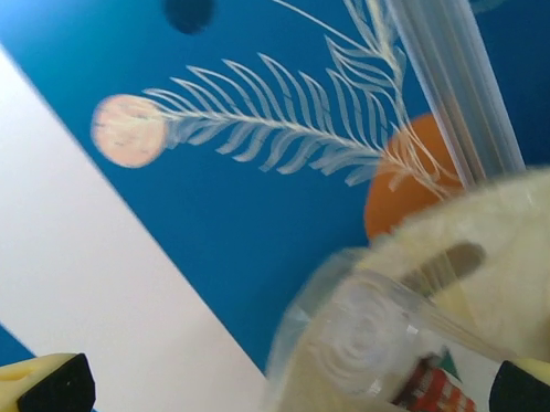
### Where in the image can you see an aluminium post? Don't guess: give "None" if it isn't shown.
(454, 70)

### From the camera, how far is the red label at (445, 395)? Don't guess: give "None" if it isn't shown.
About 19.8 cm from the camera.

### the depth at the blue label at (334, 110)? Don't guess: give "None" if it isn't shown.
None

